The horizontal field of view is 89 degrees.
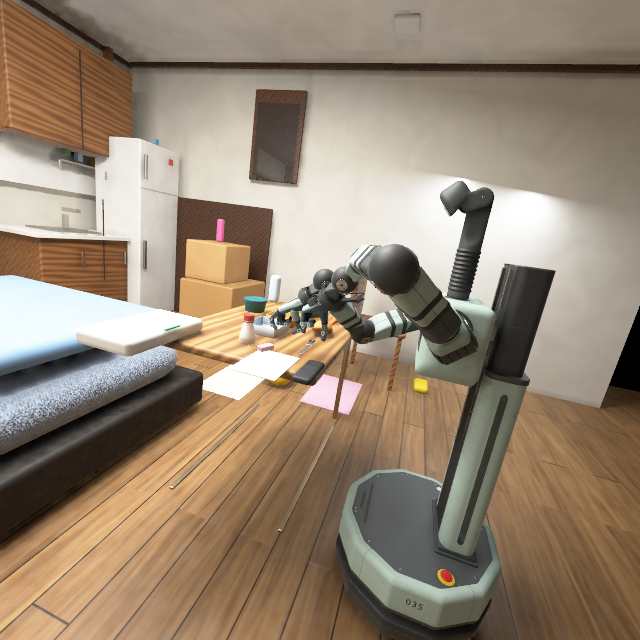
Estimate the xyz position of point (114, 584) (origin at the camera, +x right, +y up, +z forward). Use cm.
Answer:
(-64.4, -82.9, 102.4)

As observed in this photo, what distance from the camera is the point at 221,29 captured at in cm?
275.6

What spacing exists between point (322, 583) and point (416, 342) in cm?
252.6

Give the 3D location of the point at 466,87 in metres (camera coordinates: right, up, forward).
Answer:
(1.257, 1.994, 2.803)

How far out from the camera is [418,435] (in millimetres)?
2105

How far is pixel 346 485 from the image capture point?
62.31 inches

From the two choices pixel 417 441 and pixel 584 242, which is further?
pixel 584 242

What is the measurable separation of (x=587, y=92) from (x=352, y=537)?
11.643ft

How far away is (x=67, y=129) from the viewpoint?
9.328 feet

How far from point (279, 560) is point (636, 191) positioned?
3.58 meters

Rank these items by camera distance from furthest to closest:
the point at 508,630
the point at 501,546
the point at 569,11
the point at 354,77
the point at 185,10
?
1. the point at 354,77
2. the point at 185,10
3. the point at 569,11
4. the point at 501,546
5. the point at 508,630

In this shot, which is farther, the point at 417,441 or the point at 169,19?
the point at 169,19

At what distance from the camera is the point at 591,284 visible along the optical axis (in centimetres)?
281.8

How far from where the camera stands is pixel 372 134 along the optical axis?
121.60 inches

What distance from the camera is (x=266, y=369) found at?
0.85 m

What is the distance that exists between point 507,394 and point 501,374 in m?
0.06

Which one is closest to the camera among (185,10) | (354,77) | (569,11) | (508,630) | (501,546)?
(508,630)

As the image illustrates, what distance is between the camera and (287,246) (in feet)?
11.65

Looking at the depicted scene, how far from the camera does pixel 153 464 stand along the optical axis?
1536 mm

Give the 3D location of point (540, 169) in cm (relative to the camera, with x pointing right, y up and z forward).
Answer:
(186.5, 127.3, 276.4)

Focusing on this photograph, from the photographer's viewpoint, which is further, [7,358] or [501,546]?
[501,546]

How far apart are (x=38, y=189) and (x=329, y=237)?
2799 mm

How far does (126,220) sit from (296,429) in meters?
2.84
